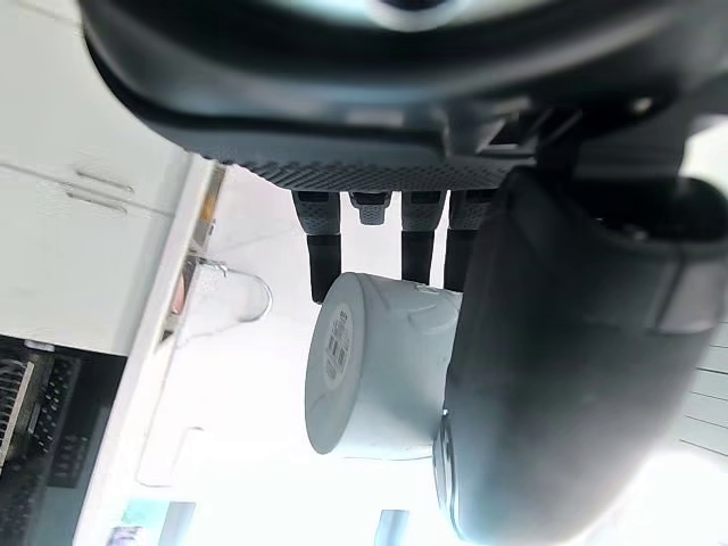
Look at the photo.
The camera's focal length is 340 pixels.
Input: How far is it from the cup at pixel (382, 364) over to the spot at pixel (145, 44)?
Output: Roughly 7.5cm in a straight line.
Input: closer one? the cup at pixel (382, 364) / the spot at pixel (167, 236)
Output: The cup at pixel (382, 364), I think.
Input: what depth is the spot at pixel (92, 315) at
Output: Close to 90.0cm.
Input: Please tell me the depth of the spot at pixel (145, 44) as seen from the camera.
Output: It's roughly 4.3cm from the lens.
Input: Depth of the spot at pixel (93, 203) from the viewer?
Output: That's 89.5cm.
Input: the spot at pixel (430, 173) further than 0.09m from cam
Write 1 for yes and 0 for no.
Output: 0
